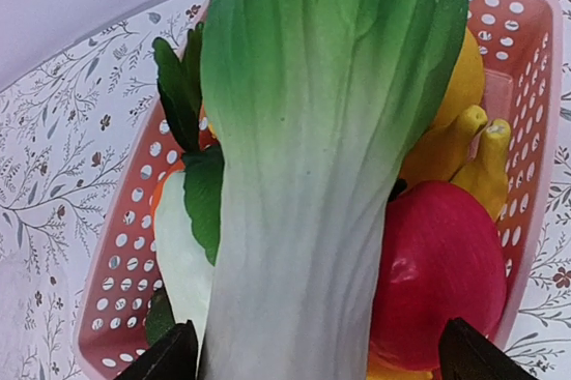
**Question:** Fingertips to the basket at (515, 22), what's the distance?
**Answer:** 8 in

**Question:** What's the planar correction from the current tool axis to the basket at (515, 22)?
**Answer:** 5 in right; 3 in up

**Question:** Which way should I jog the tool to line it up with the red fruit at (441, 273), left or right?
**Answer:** right

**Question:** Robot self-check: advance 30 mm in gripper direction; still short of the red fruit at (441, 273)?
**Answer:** no

